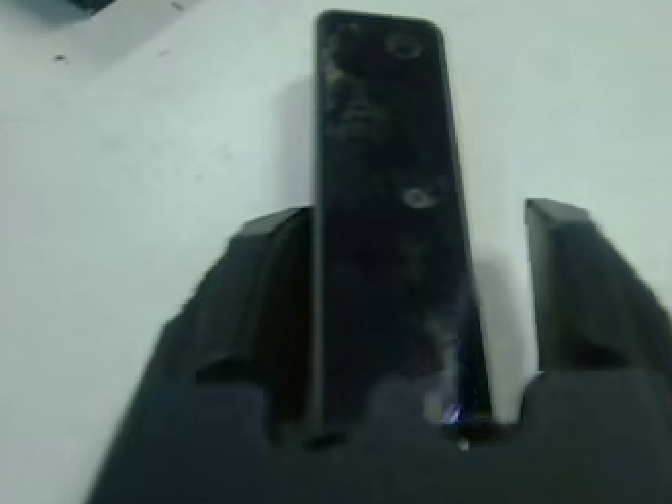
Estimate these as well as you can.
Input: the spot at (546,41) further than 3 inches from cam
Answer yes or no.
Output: yes
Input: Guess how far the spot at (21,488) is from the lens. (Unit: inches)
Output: 3.7
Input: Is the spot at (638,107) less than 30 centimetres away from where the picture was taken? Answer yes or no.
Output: yes
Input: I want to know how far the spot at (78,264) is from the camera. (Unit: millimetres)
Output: 112
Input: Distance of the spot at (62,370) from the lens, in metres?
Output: 0.104
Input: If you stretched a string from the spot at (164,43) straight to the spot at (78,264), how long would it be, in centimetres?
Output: 5.5
